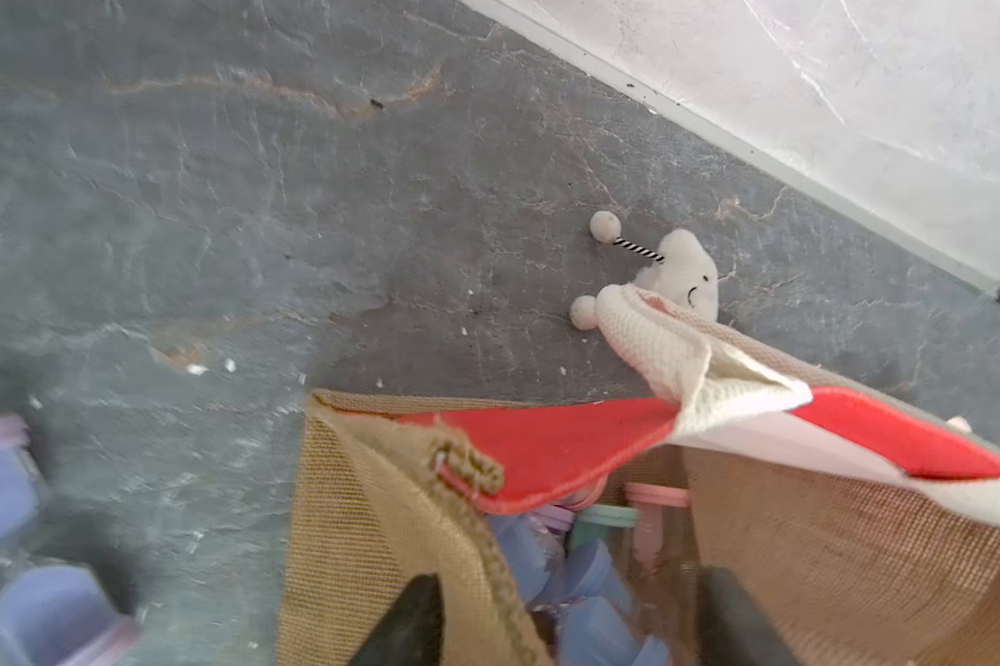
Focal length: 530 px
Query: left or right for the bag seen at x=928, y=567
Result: right
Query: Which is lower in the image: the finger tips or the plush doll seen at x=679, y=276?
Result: the finger tips
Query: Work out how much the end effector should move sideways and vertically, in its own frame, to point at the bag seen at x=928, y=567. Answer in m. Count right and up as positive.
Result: [0.128, -0.075]
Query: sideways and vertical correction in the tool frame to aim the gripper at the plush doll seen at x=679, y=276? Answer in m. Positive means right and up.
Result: [0.077, -0.062]
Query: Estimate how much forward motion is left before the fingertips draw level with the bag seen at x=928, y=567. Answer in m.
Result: 0.068
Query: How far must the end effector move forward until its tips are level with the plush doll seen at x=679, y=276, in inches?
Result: 11.0
